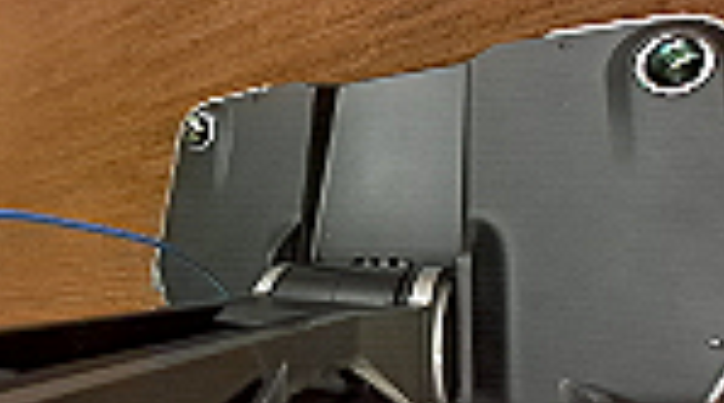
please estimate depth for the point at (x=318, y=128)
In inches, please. 21.1
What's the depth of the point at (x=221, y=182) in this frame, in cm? 57.0
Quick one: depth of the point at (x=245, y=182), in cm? 55.4
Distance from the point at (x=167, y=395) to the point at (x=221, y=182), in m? 0.441
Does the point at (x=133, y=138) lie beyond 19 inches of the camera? yes
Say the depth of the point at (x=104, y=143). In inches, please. 40.7
